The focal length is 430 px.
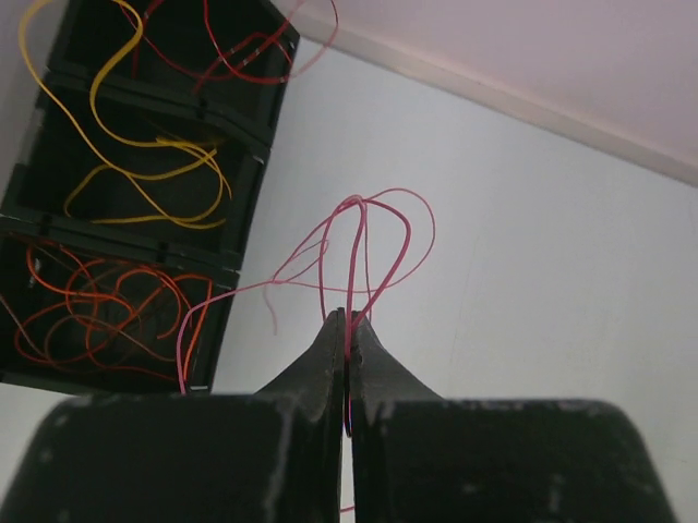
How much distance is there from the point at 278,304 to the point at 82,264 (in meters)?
0.186

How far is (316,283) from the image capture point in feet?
1.411

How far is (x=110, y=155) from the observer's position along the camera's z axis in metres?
0.410

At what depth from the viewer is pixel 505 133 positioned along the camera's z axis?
18.71 inches

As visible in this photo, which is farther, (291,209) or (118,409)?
(291,209)

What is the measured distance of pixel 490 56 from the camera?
435mm

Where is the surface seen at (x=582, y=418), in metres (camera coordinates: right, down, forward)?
(0.018, 0.012, 0.033)

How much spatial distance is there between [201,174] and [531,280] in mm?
364

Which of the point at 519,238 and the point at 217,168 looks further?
the point at 519,238

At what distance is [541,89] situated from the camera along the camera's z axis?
1.511 ft

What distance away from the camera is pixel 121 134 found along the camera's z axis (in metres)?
0.406

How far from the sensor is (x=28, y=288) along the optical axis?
362mm

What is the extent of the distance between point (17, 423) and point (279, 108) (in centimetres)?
37.6

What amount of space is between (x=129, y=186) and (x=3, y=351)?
0.174 m

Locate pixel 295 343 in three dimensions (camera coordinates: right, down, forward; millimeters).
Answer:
(-57, 78, 422)

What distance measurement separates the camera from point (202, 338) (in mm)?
368

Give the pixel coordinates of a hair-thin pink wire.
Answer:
[356,202]

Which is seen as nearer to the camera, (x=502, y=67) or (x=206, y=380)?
(x=206, y=380)
